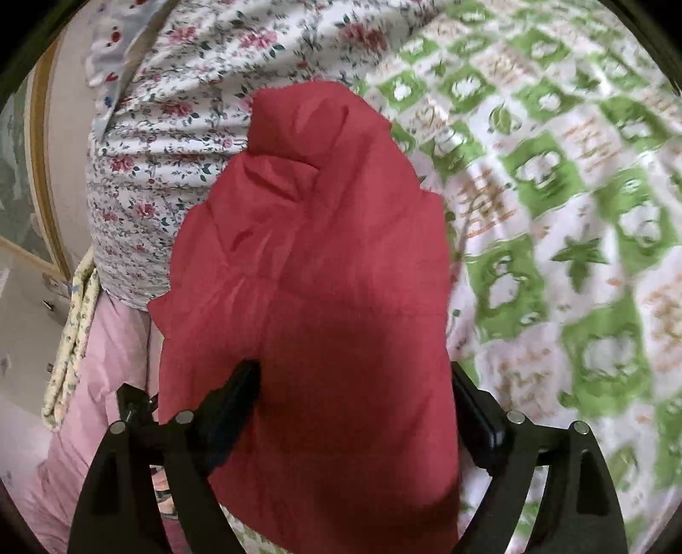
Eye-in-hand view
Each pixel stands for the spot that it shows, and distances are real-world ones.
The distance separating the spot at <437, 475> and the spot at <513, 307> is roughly 0.08 m.
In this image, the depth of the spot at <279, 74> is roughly 0.21 m.
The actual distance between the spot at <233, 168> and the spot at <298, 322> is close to 0.13 m.
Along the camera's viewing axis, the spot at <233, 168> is 0.16 m out.
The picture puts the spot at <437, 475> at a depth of 0.07 m.
